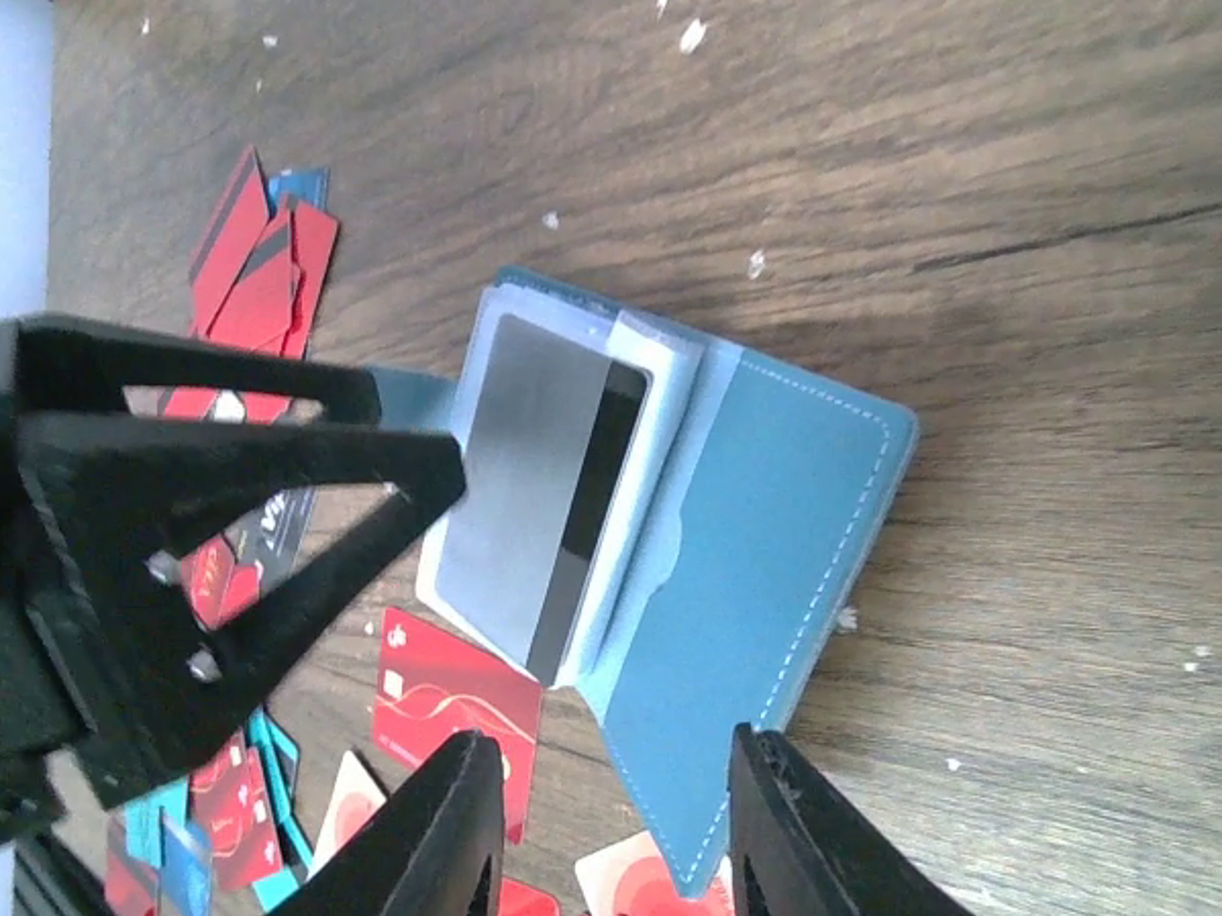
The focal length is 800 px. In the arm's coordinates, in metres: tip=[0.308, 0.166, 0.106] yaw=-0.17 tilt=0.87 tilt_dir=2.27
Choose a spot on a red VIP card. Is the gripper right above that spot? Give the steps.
Red VIP card: at (445, 688)
Going straight down, the gripper lands at: (919, 681)
Gap right in the image: about -0.160 m
Gap up in the image: about -0.019 m
Image right, in the arm's axes = (cos(yaw), sin(yaw)) = (cos(-0.17), sin(-0.17)) = (0.986, -0.169)
Image up, in the arm's axes = (-sin(yaw), cos(yaw)) = (0.169, 0.986)
Move = gap right * image right + gap up * image up = -0.160 * (0.986, -0.169) + (-0.019) * (0.169, 0.986) = (-0.161, 0.008) m
Target = tip + move = (0.308, 0.166) + (-0.161, 0.008) = (0.147, 0.174) m
Distance to move = sqrt((-0.161)^2 + 0.008^2) = 0.161 m
Lined up (within 0.02 m)? 0.161 >= 0.02, so no
